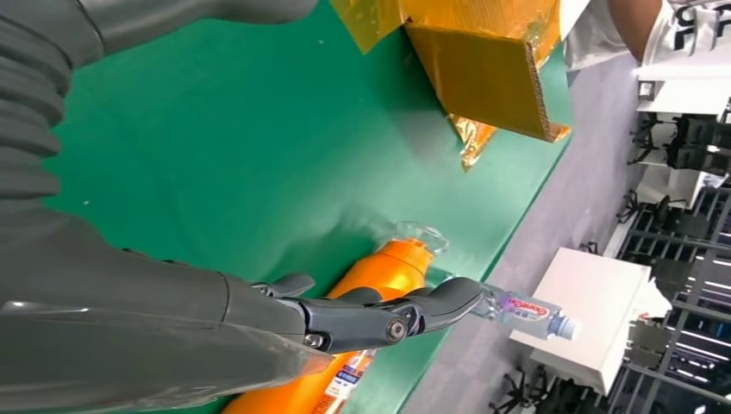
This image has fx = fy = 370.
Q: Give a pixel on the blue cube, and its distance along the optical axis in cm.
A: No blue cube in this image.
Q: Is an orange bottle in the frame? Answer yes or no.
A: Yes.
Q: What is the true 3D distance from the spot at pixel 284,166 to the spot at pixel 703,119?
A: 448.8 cm.
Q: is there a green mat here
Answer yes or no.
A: Yes.
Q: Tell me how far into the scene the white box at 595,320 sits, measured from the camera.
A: 238.5 cm.
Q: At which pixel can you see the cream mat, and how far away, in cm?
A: Not in this picture.
